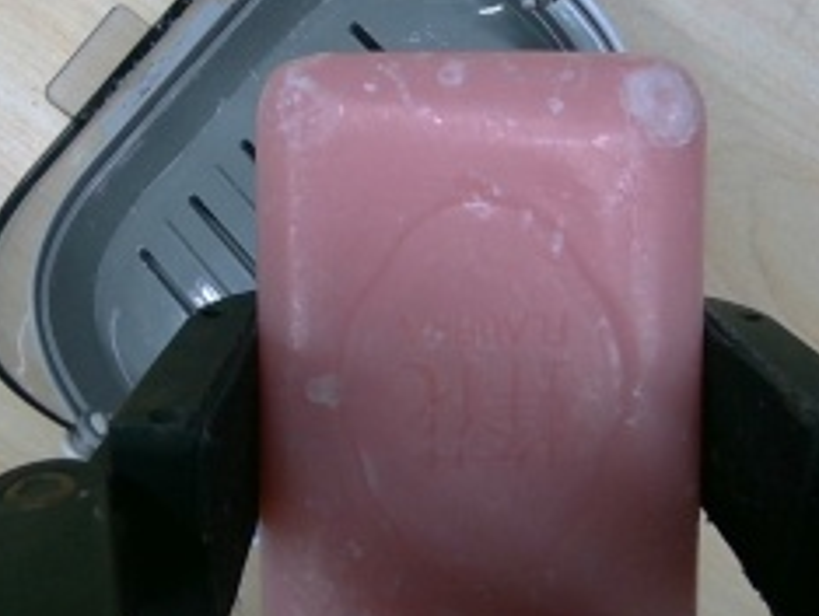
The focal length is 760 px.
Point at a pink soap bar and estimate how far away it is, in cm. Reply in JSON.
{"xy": [484, 176], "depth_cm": 8.1}
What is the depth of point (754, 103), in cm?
18.1
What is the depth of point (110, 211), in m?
0.164
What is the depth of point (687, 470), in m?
0.086
